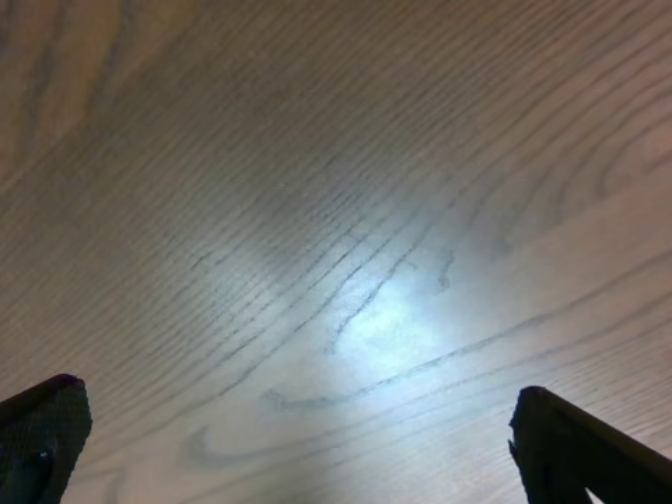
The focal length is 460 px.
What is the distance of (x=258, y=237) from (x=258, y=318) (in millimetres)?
50

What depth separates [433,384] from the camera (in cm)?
28.2

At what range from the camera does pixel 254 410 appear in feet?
0.931

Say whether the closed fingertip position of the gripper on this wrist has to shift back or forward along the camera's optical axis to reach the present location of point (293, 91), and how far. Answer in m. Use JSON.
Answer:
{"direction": "forward", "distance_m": 0.104}

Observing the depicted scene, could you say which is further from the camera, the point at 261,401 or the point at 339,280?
the point at 261,401

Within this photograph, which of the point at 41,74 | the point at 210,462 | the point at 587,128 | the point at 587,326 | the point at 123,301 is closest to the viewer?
the point at 41,74

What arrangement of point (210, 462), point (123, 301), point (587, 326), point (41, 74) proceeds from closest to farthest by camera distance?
point (41, 74) → point (123, 301) → point (587, 326) → point (210, 462)

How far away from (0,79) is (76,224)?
72mm

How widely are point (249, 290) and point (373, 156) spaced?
96 millimetres

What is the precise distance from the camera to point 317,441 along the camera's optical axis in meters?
0.300

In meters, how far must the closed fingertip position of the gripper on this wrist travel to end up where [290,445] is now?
0.227

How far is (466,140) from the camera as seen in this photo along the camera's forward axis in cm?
21.5

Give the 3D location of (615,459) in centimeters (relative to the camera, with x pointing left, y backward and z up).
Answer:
(-4.1, -7.1, -3.1)

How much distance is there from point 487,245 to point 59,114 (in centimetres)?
21.6

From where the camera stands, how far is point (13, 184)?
0.207m

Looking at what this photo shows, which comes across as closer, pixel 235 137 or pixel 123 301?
pixel 235 137

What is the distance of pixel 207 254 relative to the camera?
0.232 meters

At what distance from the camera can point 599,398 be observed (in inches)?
11.66

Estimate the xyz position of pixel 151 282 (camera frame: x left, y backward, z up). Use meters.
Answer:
(0.099, -0.237, -0.016)

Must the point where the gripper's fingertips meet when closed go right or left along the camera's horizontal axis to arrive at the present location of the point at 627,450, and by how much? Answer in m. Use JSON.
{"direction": "right", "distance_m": 0.052}

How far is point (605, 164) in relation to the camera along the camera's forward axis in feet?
0.738

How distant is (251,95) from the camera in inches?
7.79

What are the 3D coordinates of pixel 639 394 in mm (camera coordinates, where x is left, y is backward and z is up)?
(-186, -296, -88)

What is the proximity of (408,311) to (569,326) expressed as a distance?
0.093 m

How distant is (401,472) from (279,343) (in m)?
0.138

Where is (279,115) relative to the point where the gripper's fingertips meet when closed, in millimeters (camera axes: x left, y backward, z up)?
(17, -108, 96)
